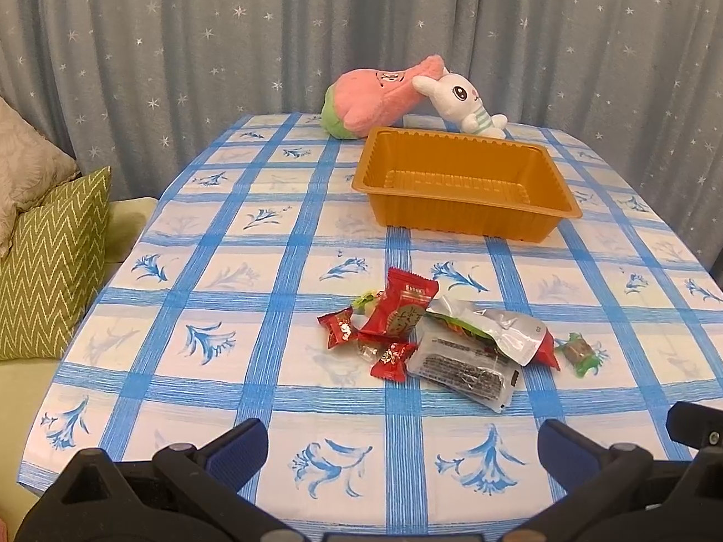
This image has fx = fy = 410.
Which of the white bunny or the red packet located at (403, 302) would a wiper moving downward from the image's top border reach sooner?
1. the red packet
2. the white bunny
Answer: 2
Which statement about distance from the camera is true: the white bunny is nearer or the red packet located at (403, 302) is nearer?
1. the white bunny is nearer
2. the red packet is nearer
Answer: 2
